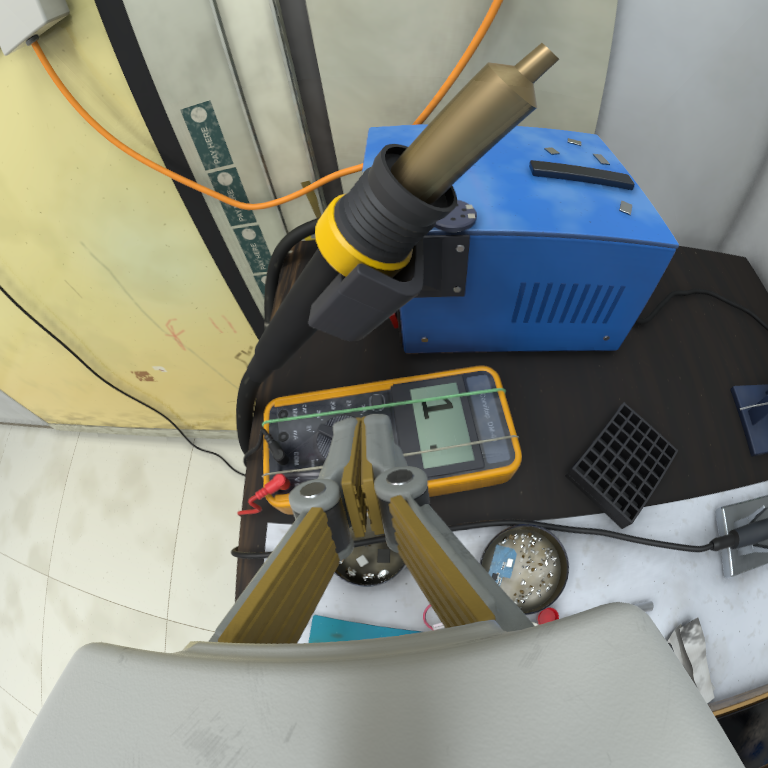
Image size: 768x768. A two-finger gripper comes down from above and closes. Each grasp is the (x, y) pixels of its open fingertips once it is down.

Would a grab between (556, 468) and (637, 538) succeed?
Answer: No

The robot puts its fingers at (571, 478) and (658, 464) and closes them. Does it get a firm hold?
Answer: No

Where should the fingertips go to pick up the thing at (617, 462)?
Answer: [[584, 430], [658, 499]]

